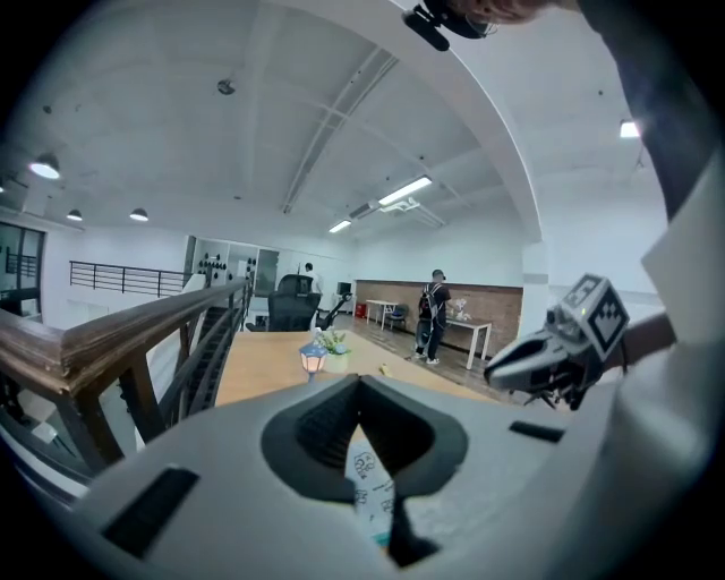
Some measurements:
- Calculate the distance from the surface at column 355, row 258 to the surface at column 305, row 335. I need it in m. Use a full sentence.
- The Euclidean distance from the surface at column 355, row 258 to the surface at column 305, row 335 measures 5.24 m.
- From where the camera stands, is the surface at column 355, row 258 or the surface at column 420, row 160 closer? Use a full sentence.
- From the camera's viewpoint, the closer of the surface at column 355, row 258 and the surface at column 420, row 160 is the surface at column 420, row 160.
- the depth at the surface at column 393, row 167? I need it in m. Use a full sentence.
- Seen from the camera, the surface at column 393, row 167 lies at a depth of 2.73 m.
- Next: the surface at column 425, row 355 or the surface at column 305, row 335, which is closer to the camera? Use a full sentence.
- Comparing how far the surface at column 425, row 355 and the surface at column 305, row 335 are from the camera, the nearer is the surface at column 305, row 335.
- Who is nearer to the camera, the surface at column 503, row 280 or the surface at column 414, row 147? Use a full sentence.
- The nearer to the camera, of the surface at column 503, row 280 and the surface at column 414, row 147, is the surface at column 414, row 147.
